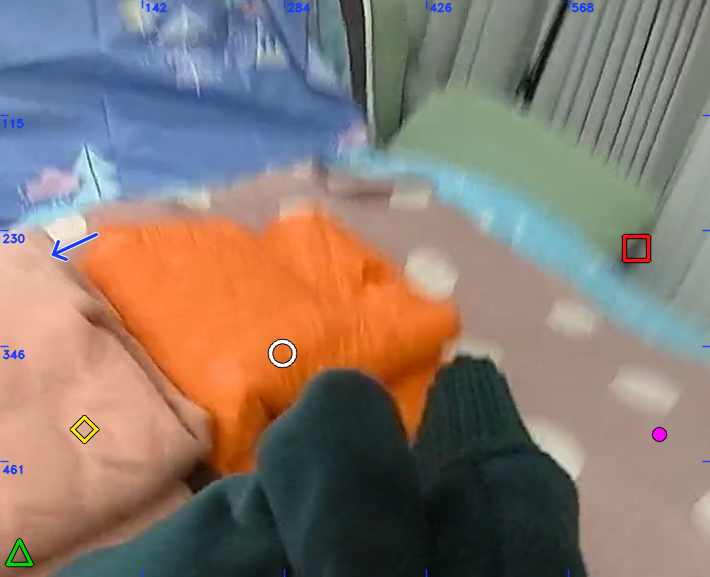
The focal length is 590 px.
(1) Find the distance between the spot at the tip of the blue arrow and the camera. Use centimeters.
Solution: The camera is 31.7 centimeters from the spot at the tip of the blue arrow.
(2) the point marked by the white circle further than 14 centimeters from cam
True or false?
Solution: true
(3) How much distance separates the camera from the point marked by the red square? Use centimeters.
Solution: Roughly 103.3 centimeters from the viewpoint.
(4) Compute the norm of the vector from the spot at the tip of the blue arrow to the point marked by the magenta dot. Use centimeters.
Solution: About 49.2 centimeters apart.
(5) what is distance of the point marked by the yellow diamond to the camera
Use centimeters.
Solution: 24.4 centimeters, roughly.
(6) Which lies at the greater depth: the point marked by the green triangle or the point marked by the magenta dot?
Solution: The point marked by the magenta dot is further.
